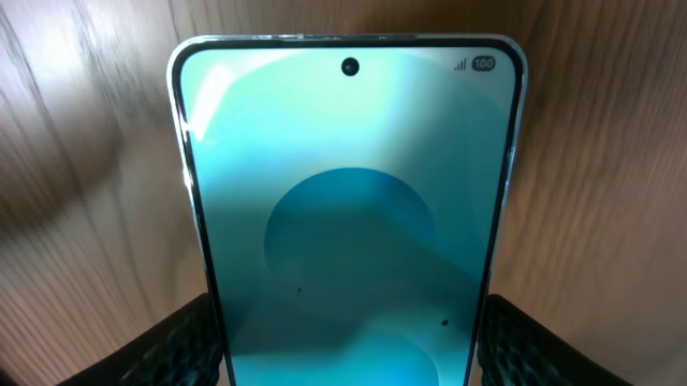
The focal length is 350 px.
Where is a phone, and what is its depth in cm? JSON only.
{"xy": [347, 132], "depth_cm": 7.3}
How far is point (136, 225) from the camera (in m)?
0.213
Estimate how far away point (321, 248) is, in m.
0.083
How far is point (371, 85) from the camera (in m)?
0.070
